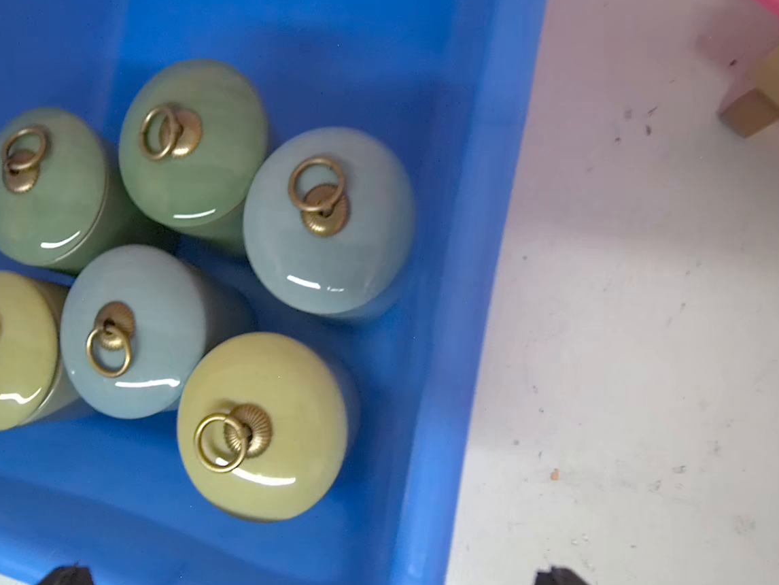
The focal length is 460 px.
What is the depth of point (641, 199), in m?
0.267
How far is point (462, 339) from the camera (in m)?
0.161
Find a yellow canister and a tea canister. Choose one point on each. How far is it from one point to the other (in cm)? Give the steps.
Yellow canister: at (0, 379), depth ≈ 23.2 cm
Tea canister: at (145, 314), depth ≈ 22.1 cm
Difference across the image ≈ 8.4 cm
Depth difference = 23.2 − 22.1 = 1.1 cm
Total distance = √(difference across the image² + depth difference²) = √(8.4² + 1.1²) = 8.5 cm
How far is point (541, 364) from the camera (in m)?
0.271
